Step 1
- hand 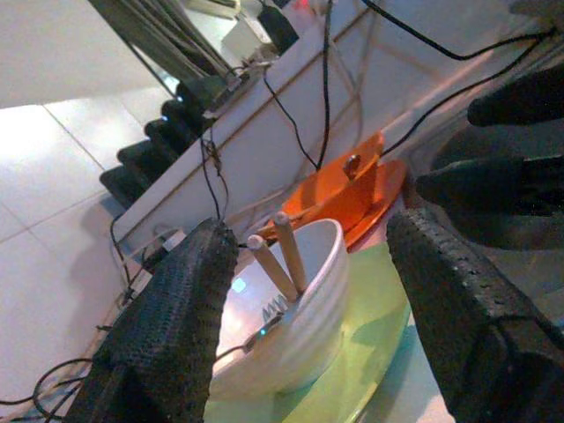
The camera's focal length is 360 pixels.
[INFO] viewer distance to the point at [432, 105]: 22 inches.
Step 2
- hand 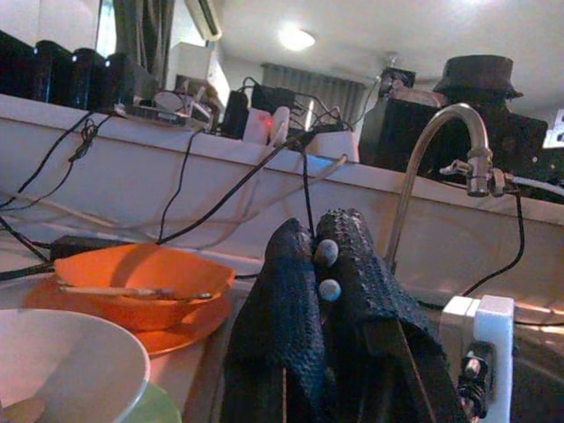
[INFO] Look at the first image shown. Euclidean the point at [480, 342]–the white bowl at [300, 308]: 5 inches.
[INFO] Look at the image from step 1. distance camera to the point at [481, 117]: 9 inches.
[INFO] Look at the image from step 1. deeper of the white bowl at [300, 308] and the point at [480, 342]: The white bowl at [300, 308].
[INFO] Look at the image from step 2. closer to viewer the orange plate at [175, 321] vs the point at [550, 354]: The orange plate at [175, 321].
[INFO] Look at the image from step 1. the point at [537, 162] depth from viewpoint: 6 inches.
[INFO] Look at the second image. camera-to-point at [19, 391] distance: 9 inches.
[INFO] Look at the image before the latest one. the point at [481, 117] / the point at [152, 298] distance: 10 inches.
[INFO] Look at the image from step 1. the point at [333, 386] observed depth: 9 inches.
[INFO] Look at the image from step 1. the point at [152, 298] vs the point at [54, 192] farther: The point at [54, 192].
